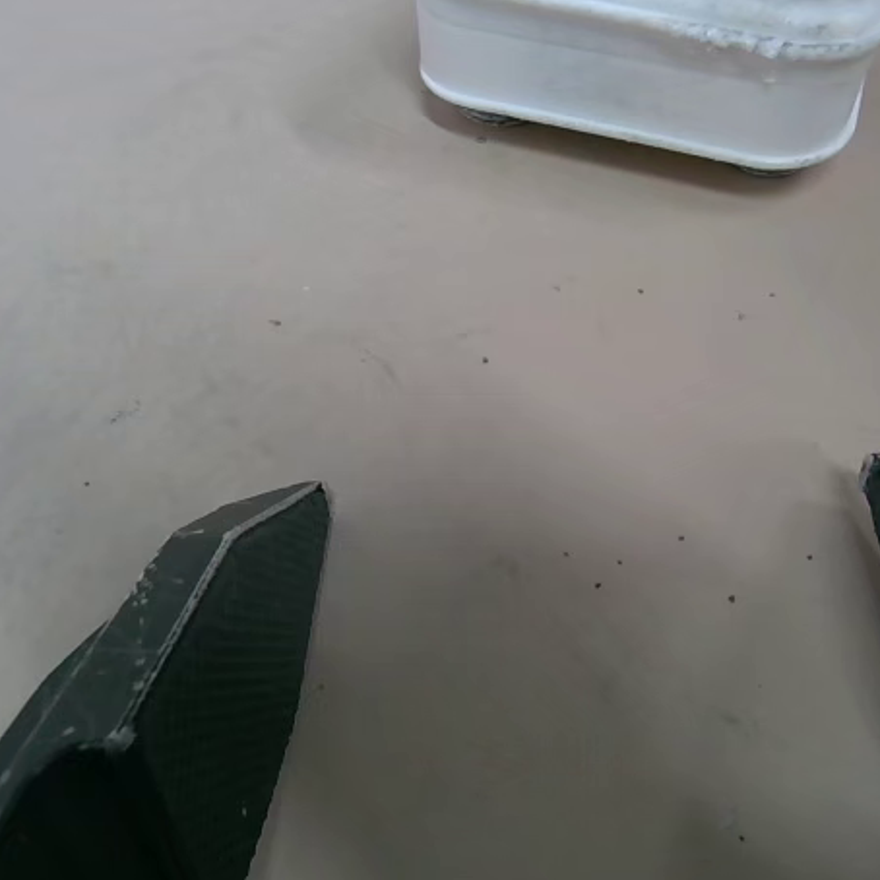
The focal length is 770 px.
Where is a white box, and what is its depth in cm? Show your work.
Location: (656, 61)
Edges: (423, 82), (863, 82)
Size in pixels = 863 - 423 = 440 px
Physical size ≈ 7.8 cm
Depth = focal length × physical size / size in pixels = 770 × 7.8 / 440 = 13.7 cm
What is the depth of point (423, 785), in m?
0.09
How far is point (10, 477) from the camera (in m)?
0.11
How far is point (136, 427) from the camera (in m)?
0.12
